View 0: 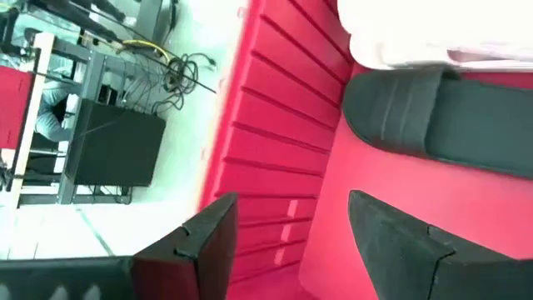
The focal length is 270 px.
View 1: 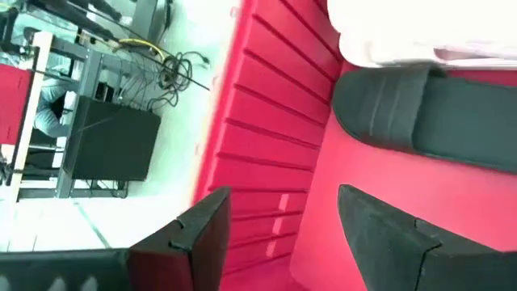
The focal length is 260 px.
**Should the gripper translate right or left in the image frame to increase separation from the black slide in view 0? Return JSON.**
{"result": "left"}

